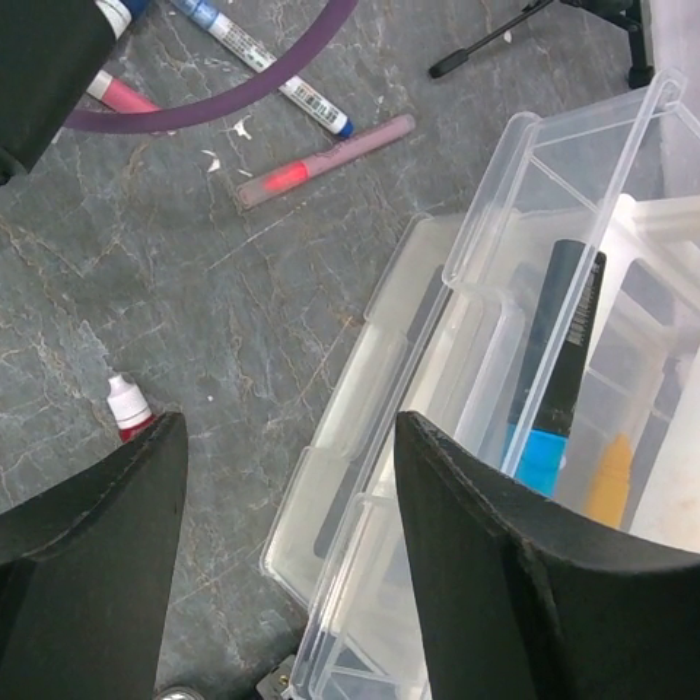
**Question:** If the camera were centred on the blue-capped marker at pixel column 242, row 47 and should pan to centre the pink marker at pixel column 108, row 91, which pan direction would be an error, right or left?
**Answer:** right

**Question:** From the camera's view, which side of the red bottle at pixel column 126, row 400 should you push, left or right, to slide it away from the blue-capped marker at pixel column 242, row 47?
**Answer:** right

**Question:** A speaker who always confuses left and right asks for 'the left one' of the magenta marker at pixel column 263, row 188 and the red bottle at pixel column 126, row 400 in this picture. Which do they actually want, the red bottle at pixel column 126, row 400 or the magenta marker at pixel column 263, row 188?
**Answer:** the magenta marker

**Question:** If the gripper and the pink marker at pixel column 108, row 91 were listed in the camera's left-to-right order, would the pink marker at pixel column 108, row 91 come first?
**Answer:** yes

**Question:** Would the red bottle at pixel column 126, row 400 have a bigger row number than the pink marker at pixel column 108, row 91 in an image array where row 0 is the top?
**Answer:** yes

